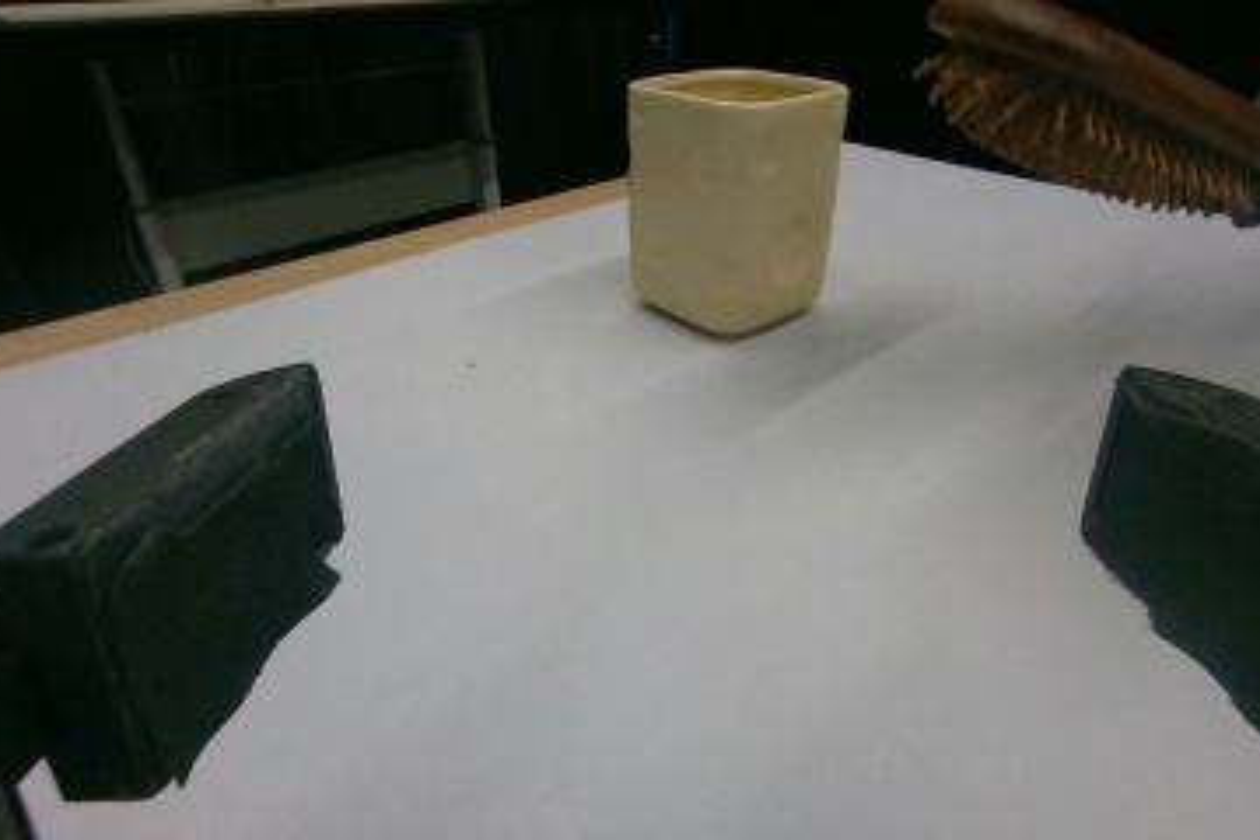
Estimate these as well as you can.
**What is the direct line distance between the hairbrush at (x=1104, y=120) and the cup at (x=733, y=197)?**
143 mm

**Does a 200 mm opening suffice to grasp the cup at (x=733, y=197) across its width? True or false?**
true

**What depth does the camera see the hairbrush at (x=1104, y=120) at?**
237 mm

